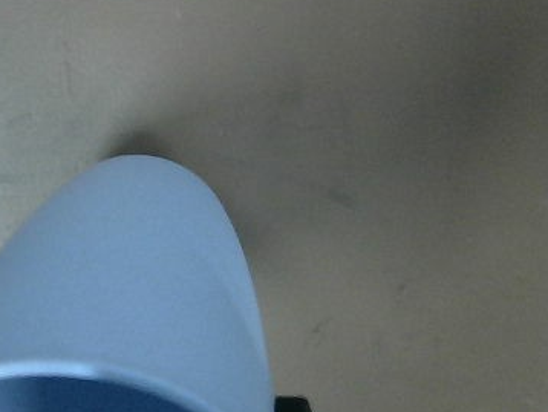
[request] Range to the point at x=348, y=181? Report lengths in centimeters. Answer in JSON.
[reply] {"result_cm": 22.5}
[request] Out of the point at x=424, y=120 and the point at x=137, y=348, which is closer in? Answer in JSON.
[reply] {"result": "point at x=137, y=348"}
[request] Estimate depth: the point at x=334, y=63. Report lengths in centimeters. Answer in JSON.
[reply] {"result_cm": 21.1}
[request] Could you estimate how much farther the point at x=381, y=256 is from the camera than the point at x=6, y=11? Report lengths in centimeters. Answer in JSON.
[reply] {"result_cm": 3.3}
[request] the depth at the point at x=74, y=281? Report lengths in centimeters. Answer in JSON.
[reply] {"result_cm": 12.6}
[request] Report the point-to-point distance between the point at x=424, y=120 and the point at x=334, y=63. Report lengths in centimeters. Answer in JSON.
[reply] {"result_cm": 3.3}
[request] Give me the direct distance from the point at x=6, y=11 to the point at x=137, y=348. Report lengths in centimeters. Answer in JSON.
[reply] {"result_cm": 13.2}
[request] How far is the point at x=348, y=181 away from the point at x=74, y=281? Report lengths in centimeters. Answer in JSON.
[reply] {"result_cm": 11.7}
